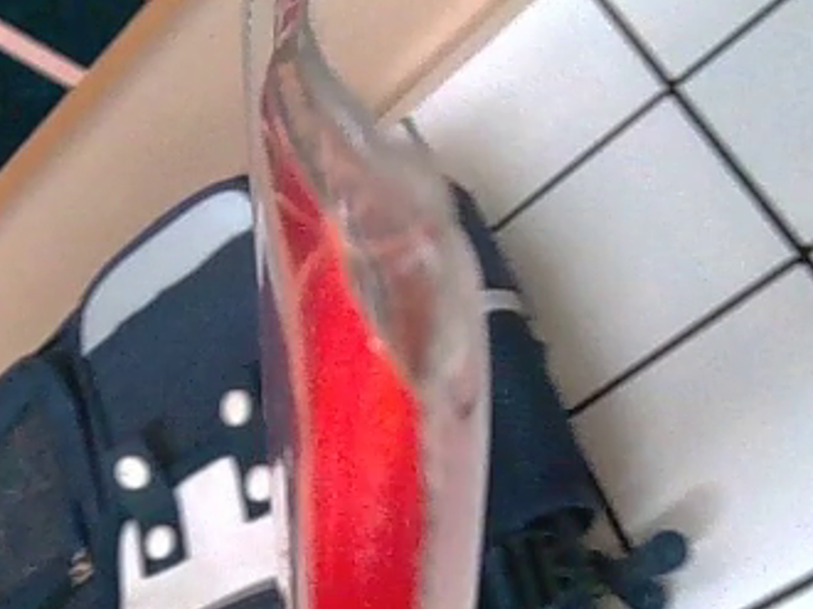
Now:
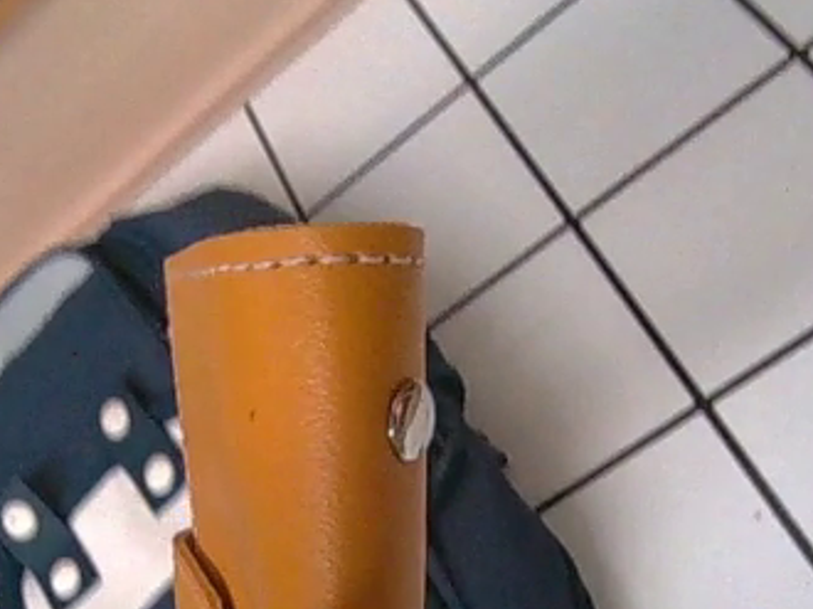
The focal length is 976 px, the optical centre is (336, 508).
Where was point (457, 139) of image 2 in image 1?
[653, 156]
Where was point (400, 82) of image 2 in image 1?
[584, 90]
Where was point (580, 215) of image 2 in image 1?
out of view
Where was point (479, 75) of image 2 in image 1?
[682, 79]
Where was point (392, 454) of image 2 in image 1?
moved
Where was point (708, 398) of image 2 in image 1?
out of view
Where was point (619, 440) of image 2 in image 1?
out of view
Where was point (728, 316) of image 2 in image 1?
out of view
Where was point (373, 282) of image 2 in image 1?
moved
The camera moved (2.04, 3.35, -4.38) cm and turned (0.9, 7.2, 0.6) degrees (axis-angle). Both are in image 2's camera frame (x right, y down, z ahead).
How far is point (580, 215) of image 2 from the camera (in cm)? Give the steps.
Match in image 1: out of view, so can't triangulate
Depth ≈ 39.5 cm
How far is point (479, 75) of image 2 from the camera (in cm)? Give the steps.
Match in image 1: (682, 79)
Lens distortion: small
Corrected for the turn = (682, 79) rotated by (-0.9, -7.2, -0.6) degrees = (543, 109)
Parallax in x = 543 - 479 = 64 px
Pixels from centre = 543 - 336 = 207 px
Depth = (focal length · move right - pixels from centre · move ahead) / parallax = (976 · 2.04 - 207 · (-4.38)) / 64 = (1991.04 - (-906.66)) / 64 = 2897.7 / 64 = 45.3 cm
